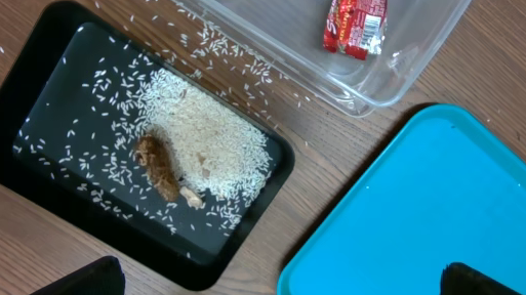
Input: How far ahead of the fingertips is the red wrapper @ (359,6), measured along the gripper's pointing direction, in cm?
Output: 28.0
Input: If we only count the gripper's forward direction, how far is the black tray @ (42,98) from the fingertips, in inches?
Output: 10.2
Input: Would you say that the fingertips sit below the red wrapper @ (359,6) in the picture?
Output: yes
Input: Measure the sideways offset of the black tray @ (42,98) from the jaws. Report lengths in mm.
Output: 250 left
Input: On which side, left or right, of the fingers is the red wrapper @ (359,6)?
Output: right
